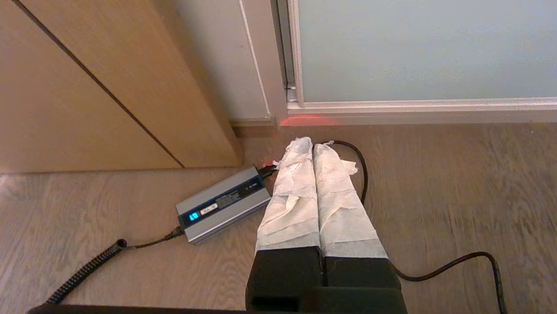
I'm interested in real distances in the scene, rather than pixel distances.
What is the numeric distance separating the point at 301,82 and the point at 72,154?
0.598 m

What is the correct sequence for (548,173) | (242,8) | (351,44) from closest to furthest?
(242,8), (351,44), (548,173)

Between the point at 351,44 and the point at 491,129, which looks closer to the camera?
the point at 351,44

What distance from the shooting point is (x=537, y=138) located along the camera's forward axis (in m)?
0.761

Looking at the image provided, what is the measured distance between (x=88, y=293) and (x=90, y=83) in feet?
1.759

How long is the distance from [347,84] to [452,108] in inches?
11.47

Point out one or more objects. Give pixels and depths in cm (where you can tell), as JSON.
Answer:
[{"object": "boxy brushed-metal power adapter", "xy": [224, 204], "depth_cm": 72.0}, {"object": "coiled black lead", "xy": [86, 269], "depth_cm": 71.7}, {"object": "smooth black cable", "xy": [438, 272]}]

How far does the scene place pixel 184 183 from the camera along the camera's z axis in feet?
2.666

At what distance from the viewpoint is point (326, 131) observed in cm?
83.5

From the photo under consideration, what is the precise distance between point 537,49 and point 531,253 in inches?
17.36

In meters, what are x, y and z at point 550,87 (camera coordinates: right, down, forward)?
(0.645, -0.164, 0.689)

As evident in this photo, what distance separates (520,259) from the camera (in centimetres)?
64.6

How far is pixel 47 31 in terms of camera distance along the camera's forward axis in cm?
40.0

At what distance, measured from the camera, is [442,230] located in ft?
2.262

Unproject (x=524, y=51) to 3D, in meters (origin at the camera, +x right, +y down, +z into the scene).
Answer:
(0.502, -0.215, 0.595)

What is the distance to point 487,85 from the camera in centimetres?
68.9

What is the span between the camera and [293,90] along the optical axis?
799 mm

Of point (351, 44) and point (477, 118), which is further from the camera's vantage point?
point (477, 118)
